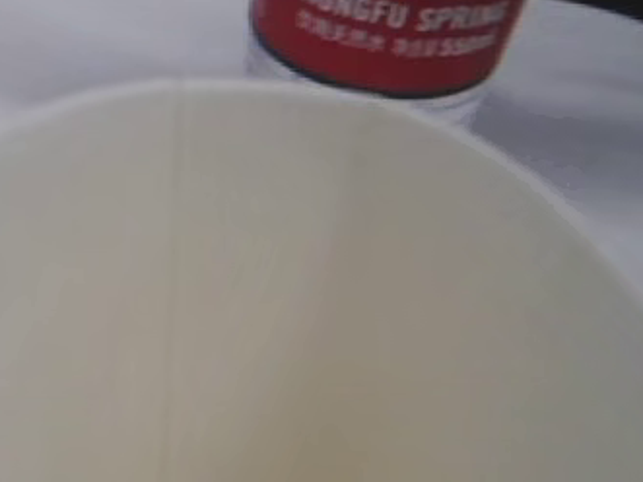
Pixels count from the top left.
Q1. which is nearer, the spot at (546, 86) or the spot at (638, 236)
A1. The spot at (638, 236).

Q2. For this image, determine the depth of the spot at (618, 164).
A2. About 29.2 cm.

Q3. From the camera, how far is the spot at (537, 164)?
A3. About 28.5 cm.

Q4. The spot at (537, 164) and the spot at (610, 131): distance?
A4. About 4.0 cm.

